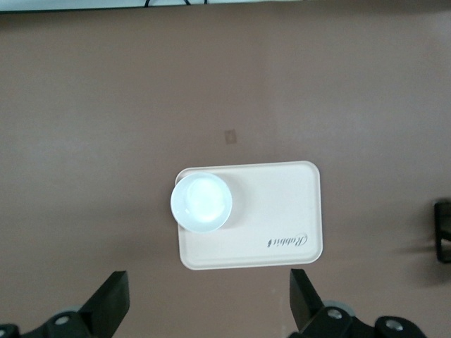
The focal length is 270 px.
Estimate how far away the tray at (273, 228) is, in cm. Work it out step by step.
Real size ≈ 22.0 cm
Edge pixels: (246, 165), (252, 266)
Size in the image = √((252 − 246)² + (266 − 165)²) = 101 px
Depth = focal length × real size / size in the image = 270 × 22.0 / 101 = 58.8 cm
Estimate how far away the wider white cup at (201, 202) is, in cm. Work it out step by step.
Real size ≈ 12.0 cm
Edge pixels: (170, 202), (232, 202)
Size in the image = 232 − 170 = 62 px
Depth = focal length × real size / size in the image = 270 × 12.0 / 62 = 52.3 cm
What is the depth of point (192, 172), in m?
0.58
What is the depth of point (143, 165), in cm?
58.4
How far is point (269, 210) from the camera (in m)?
0.59
